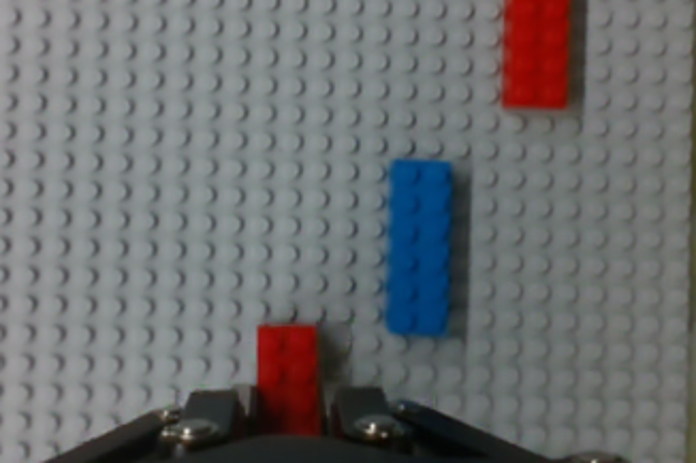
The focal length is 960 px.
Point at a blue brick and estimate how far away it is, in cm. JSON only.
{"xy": [421, 246], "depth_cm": 26.1}
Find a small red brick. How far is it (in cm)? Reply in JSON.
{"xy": [289, 376], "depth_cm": 24.6}
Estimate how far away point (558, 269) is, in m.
0.272
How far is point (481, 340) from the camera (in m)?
0.270
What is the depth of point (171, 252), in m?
0.265
